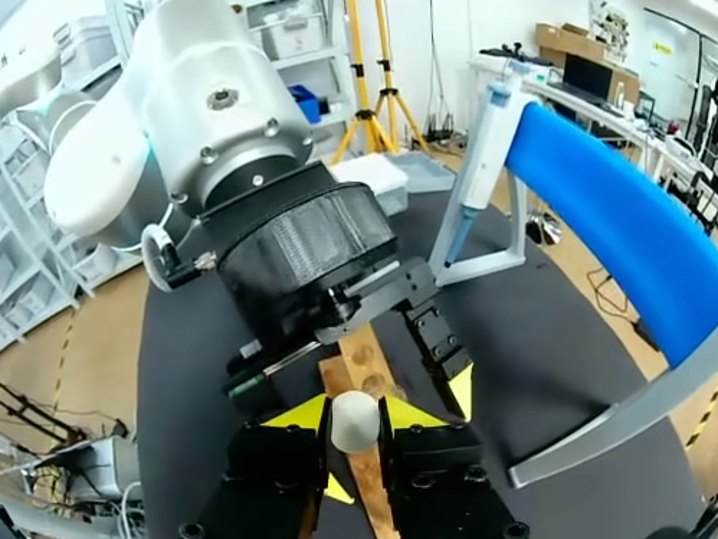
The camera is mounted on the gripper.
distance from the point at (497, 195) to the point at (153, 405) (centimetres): 209.0
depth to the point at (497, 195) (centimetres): 186.8
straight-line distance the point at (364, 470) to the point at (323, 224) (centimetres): 26.6
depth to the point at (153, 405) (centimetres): 33.4
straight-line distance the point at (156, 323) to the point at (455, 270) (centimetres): 50.2
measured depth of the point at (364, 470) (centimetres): 25.2
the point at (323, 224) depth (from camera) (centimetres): 8.8
